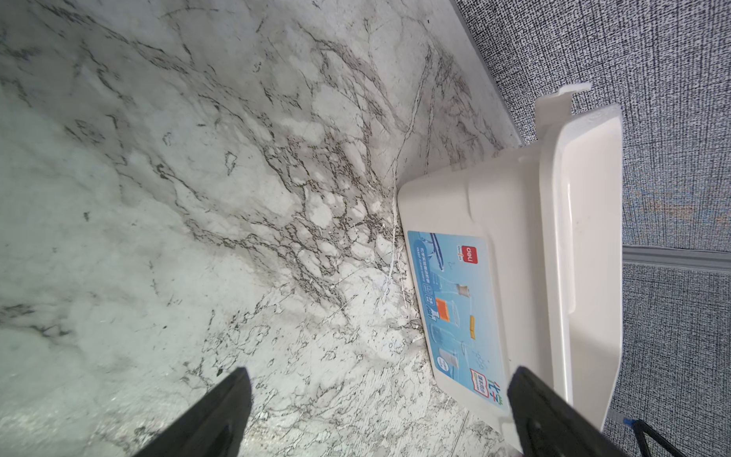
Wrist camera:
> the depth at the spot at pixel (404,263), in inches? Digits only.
12.7
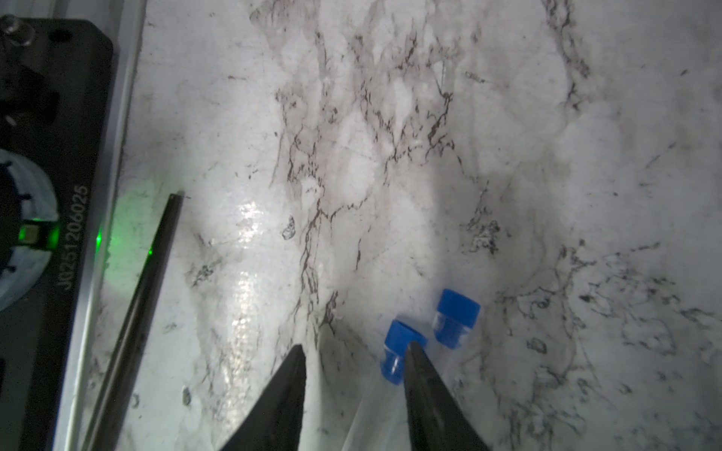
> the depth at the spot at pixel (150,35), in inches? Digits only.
5.3
